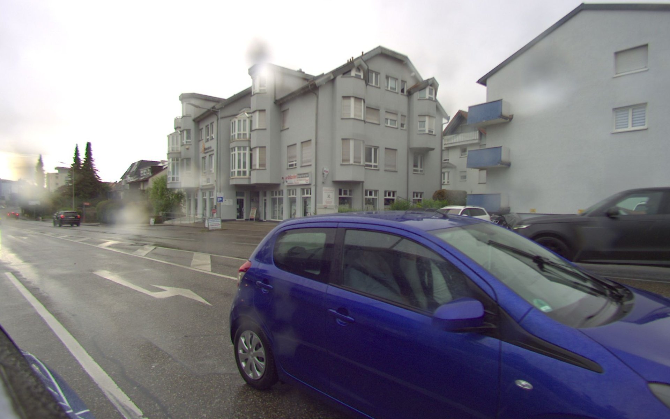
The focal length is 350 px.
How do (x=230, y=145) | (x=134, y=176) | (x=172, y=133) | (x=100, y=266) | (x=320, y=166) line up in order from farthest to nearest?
1. (x=134, y=176)
2. (x=172, y=133)
3. (x=230, y=145)
4. (x=320, y=166)
5. (x=100, y=266)

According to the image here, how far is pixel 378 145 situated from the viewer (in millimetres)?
26543

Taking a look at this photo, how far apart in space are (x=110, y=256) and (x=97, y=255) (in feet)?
2.74

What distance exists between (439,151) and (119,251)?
26108 millimetres

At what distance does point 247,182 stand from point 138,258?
60.0 feet

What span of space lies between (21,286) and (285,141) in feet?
69.1

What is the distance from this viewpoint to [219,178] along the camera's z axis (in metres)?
29.8

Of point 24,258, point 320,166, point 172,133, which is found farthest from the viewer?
point 172,133

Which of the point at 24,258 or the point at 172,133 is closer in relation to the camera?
the point at 24,258

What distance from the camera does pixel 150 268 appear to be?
8835 mm

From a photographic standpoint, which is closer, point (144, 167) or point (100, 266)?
point (100, 266)

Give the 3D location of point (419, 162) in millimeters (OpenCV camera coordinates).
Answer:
(7770, -3811, 29994)

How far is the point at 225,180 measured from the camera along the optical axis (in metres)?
30.2

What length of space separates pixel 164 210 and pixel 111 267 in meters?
35.9

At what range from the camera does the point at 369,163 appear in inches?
1031

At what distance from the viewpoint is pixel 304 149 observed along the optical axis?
2475cm

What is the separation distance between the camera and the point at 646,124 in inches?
624

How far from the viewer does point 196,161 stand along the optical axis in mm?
34211

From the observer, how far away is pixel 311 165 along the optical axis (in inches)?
936

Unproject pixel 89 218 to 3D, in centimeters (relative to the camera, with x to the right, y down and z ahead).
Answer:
(-3684, 146, 5342)

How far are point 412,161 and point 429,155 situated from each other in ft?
7.31

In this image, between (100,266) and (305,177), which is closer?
(100,266)

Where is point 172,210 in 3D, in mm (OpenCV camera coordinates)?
(-18958, 197, 41896)
